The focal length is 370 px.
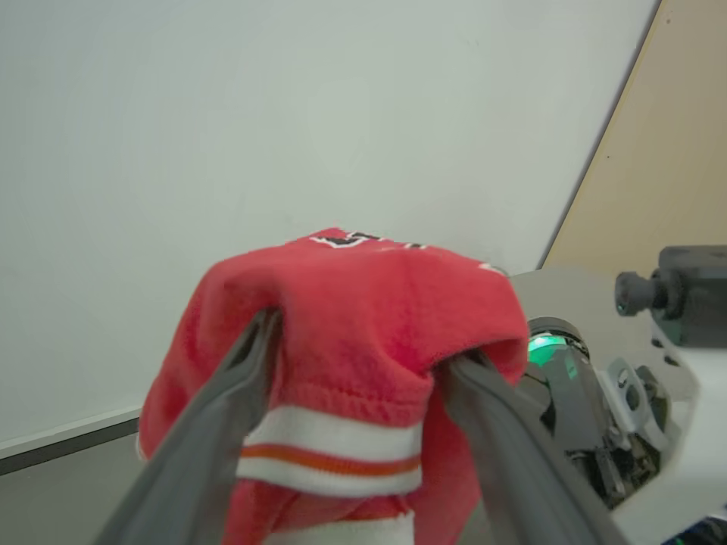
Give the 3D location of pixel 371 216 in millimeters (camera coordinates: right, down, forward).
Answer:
(19, -131, 886)

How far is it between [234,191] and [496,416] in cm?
63.2

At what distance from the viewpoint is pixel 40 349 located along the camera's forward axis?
1.676ft

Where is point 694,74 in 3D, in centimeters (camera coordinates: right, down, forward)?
(103.7, -62.3, 116.7)

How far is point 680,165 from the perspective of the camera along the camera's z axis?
4.086 feet

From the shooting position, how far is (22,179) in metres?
0.429

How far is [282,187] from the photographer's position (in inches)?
27.18

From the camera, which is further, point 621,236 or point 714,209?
point 621,236

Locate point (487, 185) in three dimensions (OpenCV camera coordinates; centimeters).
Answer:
(38.3, -26.8, 117.2)

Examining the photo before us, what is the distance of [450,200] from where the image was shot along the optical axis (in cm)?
107.2

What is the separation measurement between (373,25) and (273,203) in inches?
14.59

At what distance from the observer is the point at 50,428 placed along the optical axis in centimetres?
56.1

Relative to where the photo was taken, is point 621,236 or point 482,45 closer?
point 482,45

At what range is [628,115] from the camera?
1.266 metres

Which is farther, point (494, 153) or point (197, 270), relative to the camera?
point (494, 153)

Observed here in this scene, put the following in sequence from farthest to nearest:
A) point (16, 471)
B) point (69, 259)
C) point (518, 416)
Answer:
point (16, 471) > point (69, 259) > point (518, 416)

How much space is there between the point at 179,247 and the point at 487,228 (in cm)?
101.1

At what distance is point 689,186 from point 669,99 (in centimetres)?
29.0

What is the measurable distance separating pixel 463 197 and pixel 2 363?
108.7cm

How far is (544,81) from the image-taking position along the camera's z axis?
1133 mm

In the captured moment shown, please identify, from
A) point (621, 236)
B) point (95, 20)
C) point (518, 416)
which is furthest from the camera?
point (621, 236)

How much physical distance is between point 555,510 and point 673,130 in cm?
163.2

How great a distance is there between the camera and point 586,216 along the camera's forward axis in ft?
4.748
